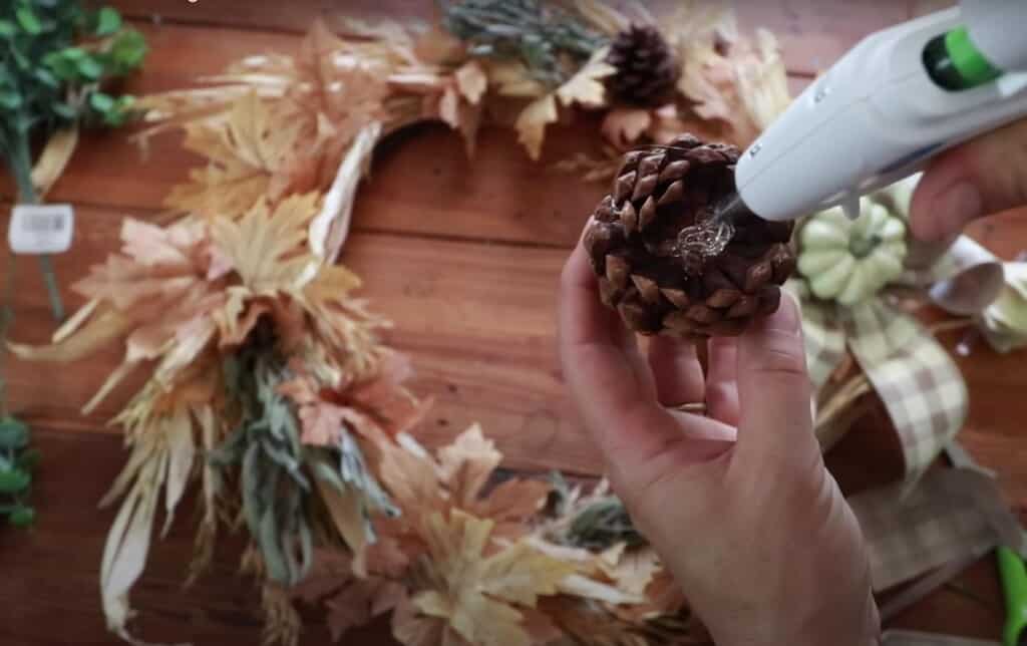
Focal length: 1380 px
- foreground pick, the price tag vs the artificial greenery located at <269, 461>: The artificial greenery
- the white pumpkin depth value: 29.6 inches
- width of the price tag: 1.6 inches
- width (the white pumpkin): 2.4 inches
